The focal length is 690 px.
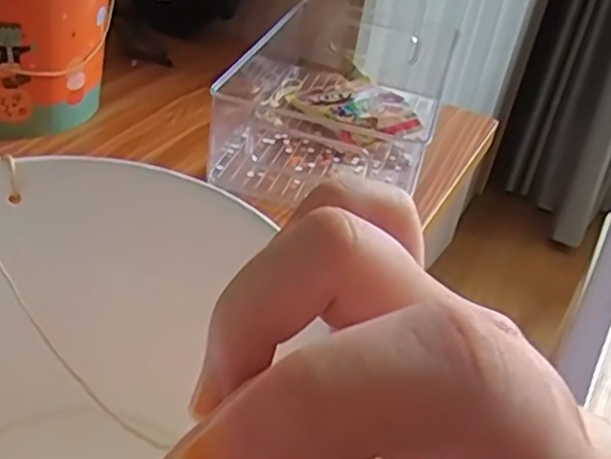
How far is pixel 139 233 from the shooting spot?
0.266 metres

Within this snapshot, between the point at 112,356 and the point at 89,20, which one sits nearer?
the point at 112,356

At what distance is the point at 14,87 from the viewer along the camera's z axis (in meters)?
0.486

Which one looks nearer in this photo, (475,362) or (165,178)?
(475,362)

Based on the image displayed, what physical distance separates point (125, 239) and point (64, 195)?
2.9 centimetres

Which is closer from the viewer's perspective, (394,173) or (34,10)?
(34,10)

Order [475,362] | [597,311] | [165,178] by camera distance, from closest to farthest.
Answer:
[475,362] < [165,178] < [597,311]

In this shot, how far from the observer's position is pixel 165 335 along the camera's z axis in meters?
0.281

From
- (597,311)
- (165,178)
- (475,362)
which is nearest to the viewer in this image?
(475,362)

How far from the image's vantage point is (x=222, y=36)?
716mm

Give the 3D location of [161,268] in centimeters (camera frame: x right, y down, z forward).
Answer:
(-5.7, 1.6, 27.2)

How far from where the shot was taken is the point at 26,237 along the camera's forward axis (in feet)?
0.854

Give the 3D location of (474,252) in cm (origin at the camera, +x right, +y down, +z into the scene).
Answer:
(42.1, 5.6, 178.7)

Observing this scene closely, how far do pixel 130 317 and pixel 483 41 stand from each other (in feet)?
3.049

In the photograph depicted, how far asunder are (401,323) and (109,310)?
195 millimetres

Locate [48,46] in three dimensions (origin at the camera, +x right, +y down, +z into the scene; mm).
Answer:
(-185, -132, 478)

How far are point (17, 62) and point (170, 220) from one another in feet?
0.937

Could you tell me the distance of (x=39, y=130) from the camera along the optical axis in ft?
1.710

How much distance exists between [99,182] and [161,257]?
39 millimetres

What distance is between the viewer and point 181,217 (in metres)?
0.263

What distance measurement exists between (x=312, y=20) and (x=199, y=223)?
455mm

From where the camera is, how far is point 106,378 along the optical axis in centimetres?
28.2

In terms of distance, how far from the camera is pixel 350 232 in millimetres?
137
